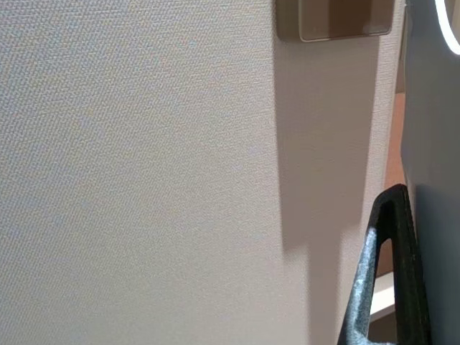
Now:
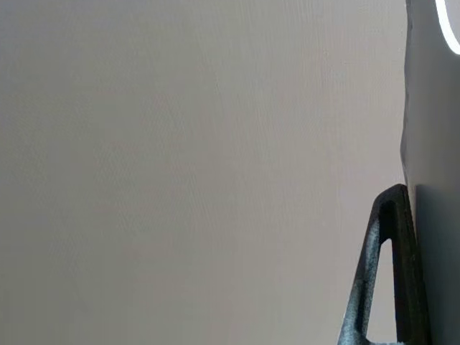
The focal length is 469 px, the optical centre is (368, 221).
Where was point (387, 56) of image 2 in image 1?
[129, 21]
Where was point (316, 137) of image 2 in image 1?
[54, 118]
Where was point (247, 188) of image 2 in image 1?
out of view
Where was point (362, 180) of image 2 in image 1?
[126, 167]
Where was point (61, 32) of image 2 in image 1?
out of view
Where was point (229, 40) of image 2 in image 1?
out of view
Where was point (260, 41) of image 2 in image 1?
out of view
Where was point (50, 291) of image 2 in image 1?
out of view
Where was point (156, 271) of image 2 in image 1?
out of view
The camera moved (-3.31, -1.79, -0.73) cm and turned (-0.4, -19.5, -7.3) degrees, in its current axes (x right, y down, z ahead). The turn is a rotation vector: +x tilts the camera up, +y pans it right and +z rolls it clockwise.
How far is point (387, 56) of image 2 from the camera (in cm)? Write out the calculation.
In image 1: (129, 21)
Lens distortion: small
Without the rotation = (129, 21) rotated by (0.4, 19.5, 7.3) degrees = (329, 20)
Shift in x = 329 - 387 = -58 px
Pixels from centre = 329 - 368 = -39 px
Depth = (focal length × move right - pixels from centre × move ahead) / shift = (469 × (-3.31) - (-39) × (-0.73)) / (-58) = (-1552.39 - 28.47) / (-58) = -1580.86 / (-58) = 27.3 cm
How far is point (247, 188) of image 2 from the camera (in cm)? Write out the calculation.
In image 1: out of view, so can't triangulate
Estimated depth ≈ 28.6 cm
